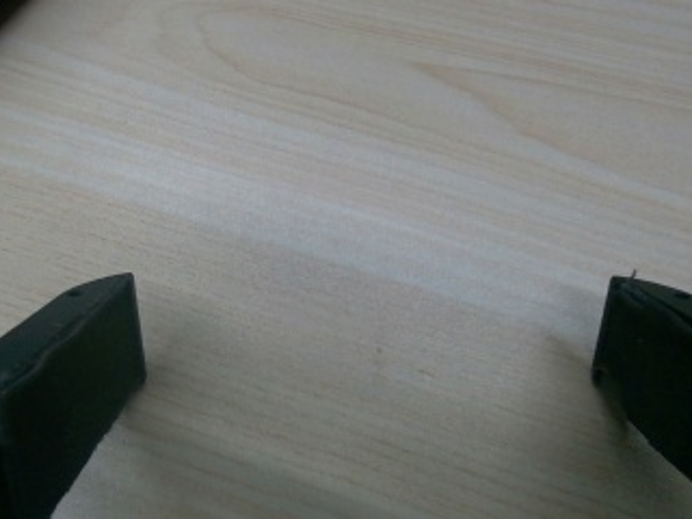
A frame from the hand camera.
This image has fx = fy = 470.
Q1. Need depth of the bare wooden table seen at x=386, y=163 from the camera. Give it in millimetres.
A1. 124 mm.

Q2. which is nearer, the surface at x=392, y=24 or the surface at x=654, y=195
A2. The surface at x=654, y=195.

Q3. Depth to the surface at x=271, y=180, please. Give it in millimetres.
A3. 120 mm.

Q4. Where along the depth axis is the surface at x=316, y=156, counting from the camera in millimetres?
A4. 124 mm.

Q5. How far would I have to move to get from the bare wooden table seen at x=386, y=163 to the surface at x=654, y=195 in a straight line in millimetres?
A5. 69 mm.

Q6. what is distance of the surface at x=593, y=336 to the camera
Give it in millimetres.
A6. 105 mm.

